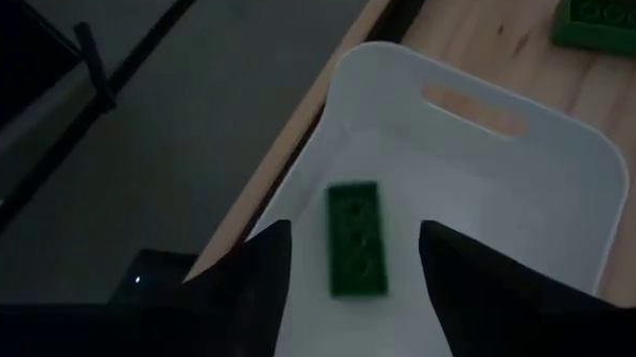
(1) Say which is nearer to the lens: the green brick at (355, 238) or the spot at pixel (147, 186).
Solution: The green brick at (355, 238).
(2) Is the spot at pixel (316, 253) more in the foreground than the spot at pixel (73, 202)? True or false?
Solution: True.
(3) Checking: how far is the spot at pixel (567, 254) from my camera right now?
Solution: About 19.1 cm.
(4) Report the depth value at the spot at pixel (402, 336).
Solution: About 19.0 cm.
